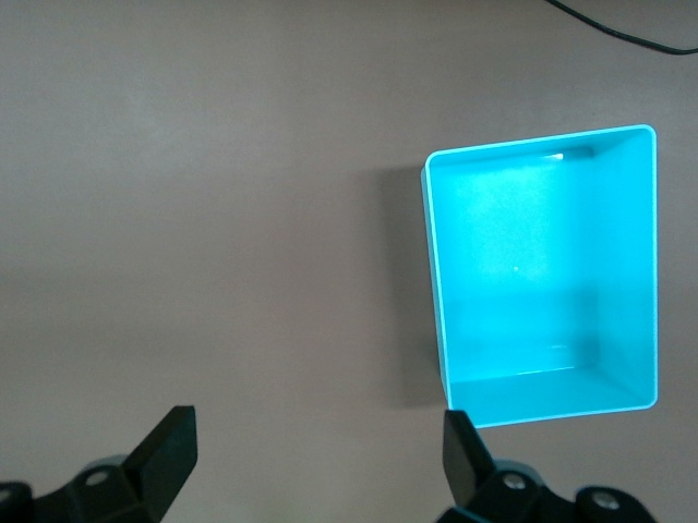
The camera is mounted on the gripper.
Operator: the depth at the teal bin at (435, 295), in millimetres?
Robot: About 529 mm
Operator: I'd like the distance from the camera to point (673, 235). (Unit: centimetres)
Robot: About 55.4 cm
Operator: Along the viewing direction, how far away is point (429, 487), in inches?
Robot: About 24.3 in
